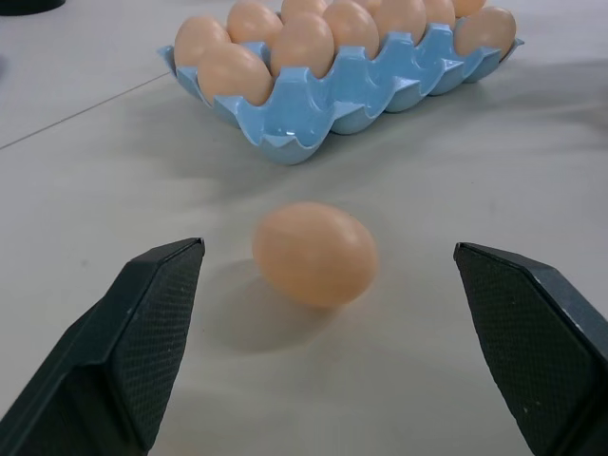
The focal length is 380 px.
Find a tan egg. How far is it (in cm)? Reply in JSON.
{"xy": [315, 254], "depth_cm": 12.7}
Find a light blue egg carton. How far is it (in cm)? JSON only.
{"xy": [307, 106], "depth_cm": 20.4}
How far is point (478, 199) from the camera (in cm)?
19.6
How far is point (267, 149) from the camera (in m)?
0.194
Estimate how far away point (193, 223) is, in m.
0.184
